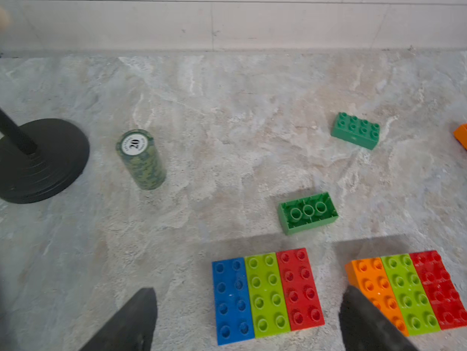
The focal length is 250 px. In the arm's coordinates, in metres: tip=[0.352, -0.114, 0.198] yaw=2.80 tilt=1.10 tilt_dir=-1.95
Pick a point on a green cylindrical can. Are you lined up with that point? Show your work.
Green cylindrical can: pixel (140, 158)
Where the gripper would land if it went straight down: (235, 325)
Offset right in the picture ≈ -0.103 m
Offset up in the picture ≈ 0.135 m
Picture right, in the arm's axes = (cos(yaw), sin(yaw)) = (cos(2.80), sin(2.80)) = (-0.942, 0.335)
Picture up, in the arm's axes = (-sin(yaw), cos(yaw)) = (-0.335, -0.942)
Move = offset right × picture right + offset up × picture up = -0.103 × (-0.942, 0.335) + 0.135 × (-0.335, -0.942) = (0.052, -0.162) m
Target = tip + move = (0.352, -0.114) + (0.052, -0.162) = (0.404, -0.276) m
Length of the move = √(0.052² + (-0.162)²) = 0.170 m
Lined up (within 0.02 m)? 0.170 ≥ 0.02, so no
